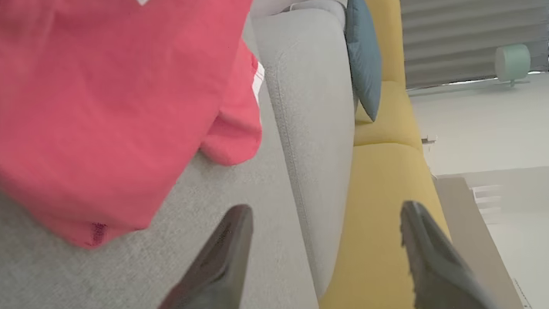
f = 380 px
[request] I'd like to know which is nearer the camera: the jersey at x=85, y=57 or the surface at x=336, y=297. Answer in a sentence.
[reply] Weighing the jersey at x=85, y=57 against the surface at x=336, y=297 for camera distance, the nearer is the jersey at x=85, y=57.
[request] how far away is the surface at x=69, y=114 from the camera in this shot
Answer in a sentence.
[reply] In camera coordinates, the surface at x=69, y=114 has a depth of 14.5 centimetres.
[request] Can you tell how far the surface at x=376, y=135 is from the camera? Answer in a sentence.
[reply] The estimated depth of the surface at x=376, y=135 from the camera is 179.9 centimetres.
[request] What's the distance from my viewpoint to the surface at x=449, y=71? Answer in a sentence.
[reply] The distance from the camera to the surface at x=449, y=71 comes out to 352.9 centimetres.
